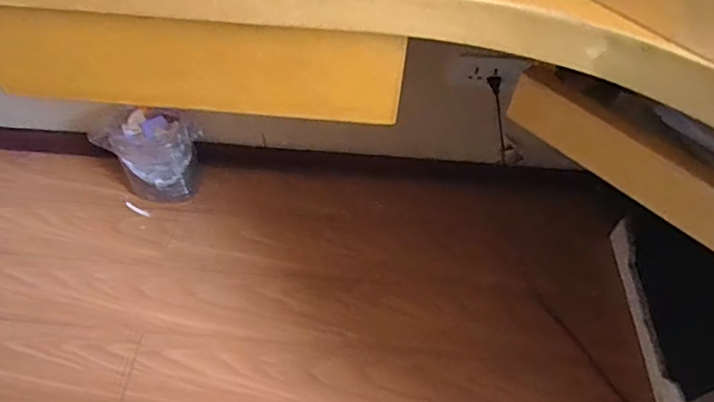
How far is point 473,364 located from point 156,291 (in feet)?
2.193

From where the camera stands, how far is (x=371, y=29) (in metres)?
0.422

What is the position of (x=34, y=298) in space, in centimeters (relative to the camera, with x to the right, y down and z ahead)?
(-69.0, 20.8, 113.1)

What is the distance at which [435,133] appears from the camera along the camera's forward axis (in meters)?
1.142

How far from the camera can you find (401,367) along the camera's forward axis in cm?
102.7

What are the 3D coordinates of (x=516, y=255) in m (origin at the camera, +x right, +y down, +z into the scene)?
(0.336, 0.116, 1.118)

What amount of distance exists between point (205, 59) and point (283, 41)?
0.082 meters

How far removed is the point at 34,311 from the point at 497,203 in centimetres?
102.5

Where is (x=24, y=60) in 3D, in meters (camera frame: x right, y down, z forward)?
(-0.309, -0.130, 0.491)

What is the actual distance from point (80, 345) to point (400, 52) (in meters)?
0.932

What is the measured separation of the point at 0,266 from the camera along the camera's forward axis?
3.876 feet

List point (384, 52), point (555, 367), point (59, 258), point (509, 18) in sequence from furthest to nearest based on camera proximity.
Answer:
point (59, 258) > point (555, 367) > point (384, 52) > point (509, 18)

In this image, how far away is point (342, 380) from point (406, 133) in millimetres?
535

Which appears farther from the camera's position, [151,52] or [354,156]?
[354,156]

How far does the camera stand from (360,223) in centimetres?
119.5

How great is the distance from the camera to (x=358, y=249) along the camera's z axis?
1.158 m

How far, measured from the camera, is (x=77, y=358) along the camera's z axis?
1030 mm

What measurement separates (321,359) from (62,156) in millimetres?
823

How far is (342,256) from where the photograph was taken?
1.149m

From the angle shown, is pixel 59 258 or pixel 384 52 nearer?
pixel 384 52

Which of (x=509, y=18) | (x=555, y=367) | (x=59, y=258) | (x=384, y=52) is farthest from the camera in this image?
(x=59, y=258)

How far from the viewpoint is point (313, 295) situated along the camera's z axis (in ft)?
3.588
